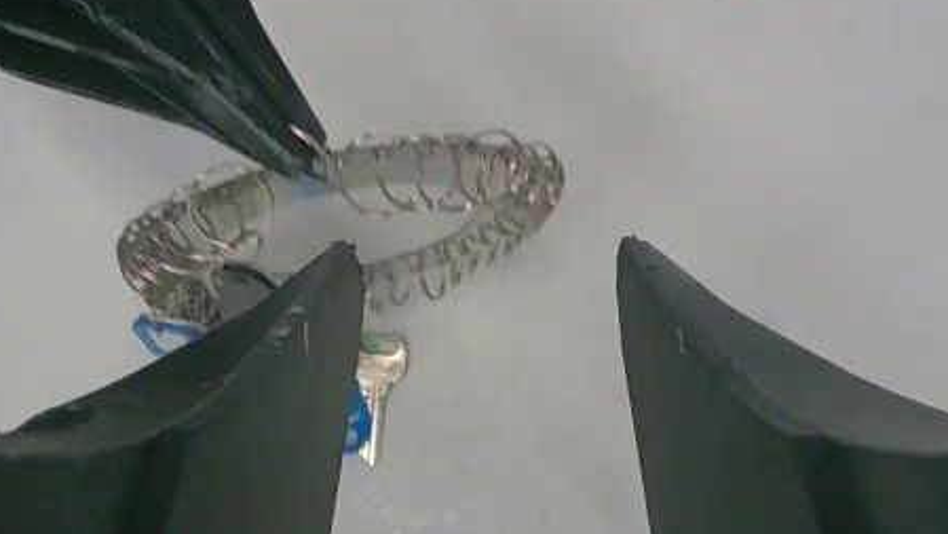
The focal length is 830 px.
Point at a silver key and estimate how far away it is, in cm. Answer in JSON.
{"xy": [383, 359], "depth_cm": 34.9}
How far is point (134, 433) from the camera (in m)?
0.067
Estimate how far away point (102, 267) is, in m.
0.368
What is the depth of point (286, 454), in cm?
9.6
